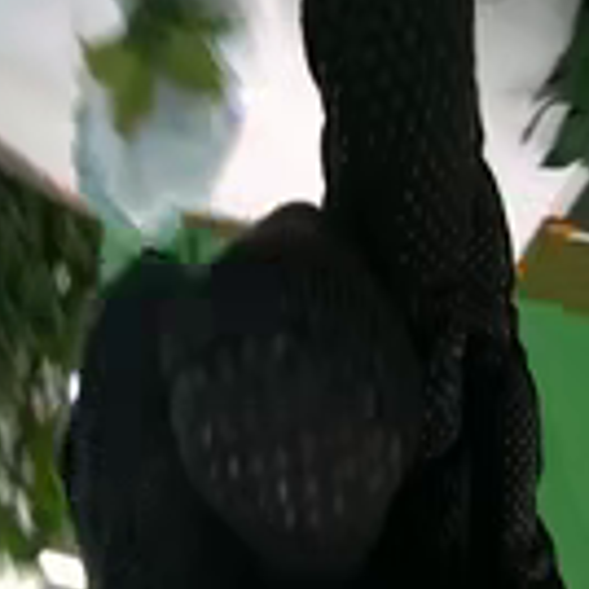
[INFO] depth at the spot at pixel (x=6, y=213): 271.8 cm
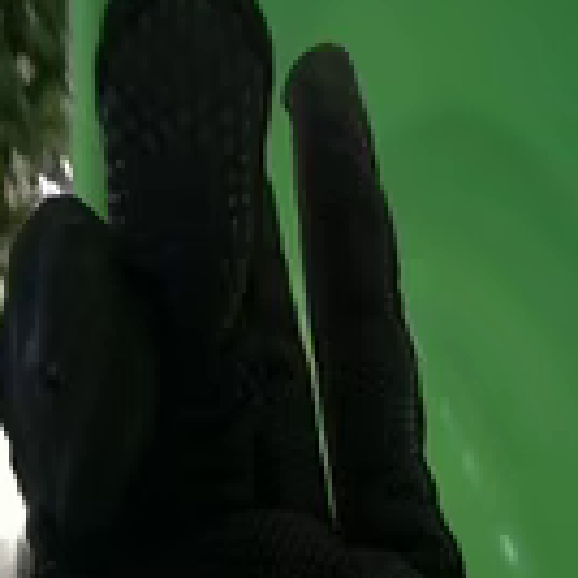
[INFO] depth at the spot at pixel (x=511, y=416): 110.1 cm
